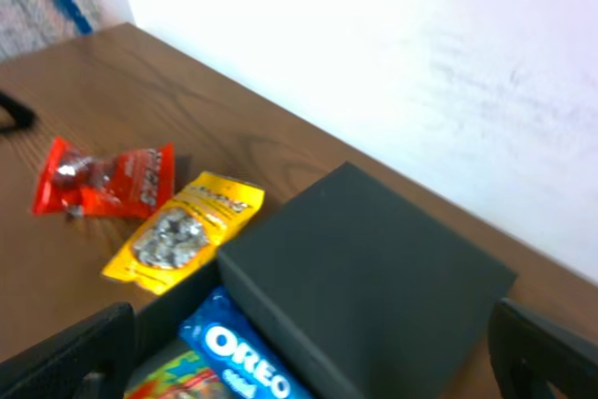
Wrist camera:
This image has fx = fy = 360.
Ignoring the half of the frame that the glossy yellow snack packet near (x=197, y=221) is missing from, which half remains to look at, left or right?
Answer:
Left.
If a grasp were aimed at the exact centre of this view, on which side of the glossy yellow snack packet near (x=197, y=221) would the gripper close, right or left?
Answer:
Right.
